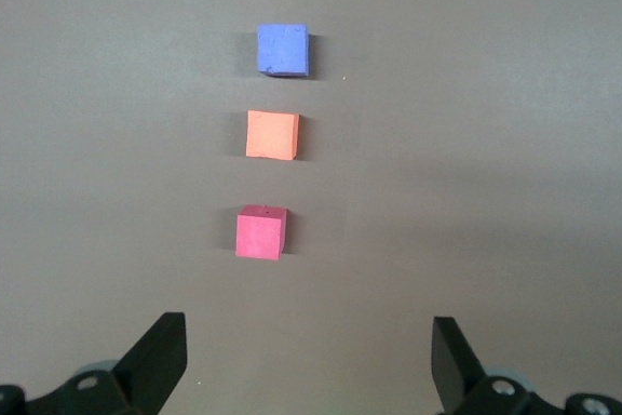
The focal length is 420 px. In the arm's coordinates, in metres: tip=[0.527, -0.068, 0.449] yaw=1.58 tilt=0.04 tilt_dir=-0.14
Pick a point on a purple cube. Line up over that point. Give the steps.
Purple cube: at (282, 50)
Going straight down, the gripper lands at: (331, 184)
Offset right in the image ≈ -0.057 m
Offset up in the image ≈ 0.182 m
Image right, in the arm's axes = (cos(yaw), sin(yaw)) = (cos(1.58), sin(1.58)) = (-0.009, 1.000)
Image up, in the arm's axes = (-sin(yaw), cos(yaw)) = (-1.000, -0.009)
Move = offset right × image right + offset up × image up = -0.057 × (-0.009, 1.000) + 0.182 × (-1.000, -0.009) = (-0.181, -0.059) m
Target = tip + move = (0.527, -0.068) + (-0.181, -0.059) = (0.346, -0.127) m
Distance to move = √((-0.181)² + (-0.059)²) = 0.190 m
Lined up before moving (within 0.02 m)? 0.190 ≥ 0.02, so no
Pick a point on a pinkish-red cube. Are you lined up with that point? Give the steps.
Pinkish-red cube: at (261, 232)
Going straight down, the gripper lands at: (331, 184)
Offset right in the image ≈ -0.095 m
Offset up in the image ≈ -0.057 m
Image right, in the arm's axes = (cos(yaw), sin(yaw)) = (cos(1.58), sin(1.58)) = (-0.009, 1.000)
Image up, in the arm's axes = (-sin(yaw), cos(yaw)) = (-1.000, -0.009)
Move = offset right × image right + offset up × image up = -0.095 × (-0.009, 1.000) + (-0.057) × (-1.000, -0.009) = (0.058, -0.094) m
Target = tip + move = (0.527, -0.068) + (0.058, -0.094) = (0.585, -0.162) m
Distance to move = √(0.058² + (-0.094)²) = 0.110 m
Lined up (within 0.02 m)? 0.110 ≥ 0.02, so no
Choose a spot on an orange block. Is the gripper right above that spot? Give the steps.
Orange block: at (274, 134)
Going straight down, the gripper lands at: (331, 184)
Offset right in the image ≈ -0.070 m
Offset up in the image ≈ 0.076 m
Image right, in the arm's axes = (cos(yaw), sin(yaw)) = (cos(1.58), sin(1.58)) = (-0.009, 1.000)
Image up, in the arm's axes = (-sin(yaw), cos(yaw)) = (-1.000, -0.009)
Move = offset right × image right + offset up × image up = -0.070 × (-0.009, 1.000) + 0.076 × (-1.000, -0.009) = (-0.075, -0.071) m
Target = tip + move = (0.527, -0.068) + (-0.075, -0.071) = (0.452, -0.139) m
Distance to move = √((-0.075)² + (-0.071)²) = 0.103 m
Lined up (within 0.02 m)? 0.103 ≥ 0.02, so no
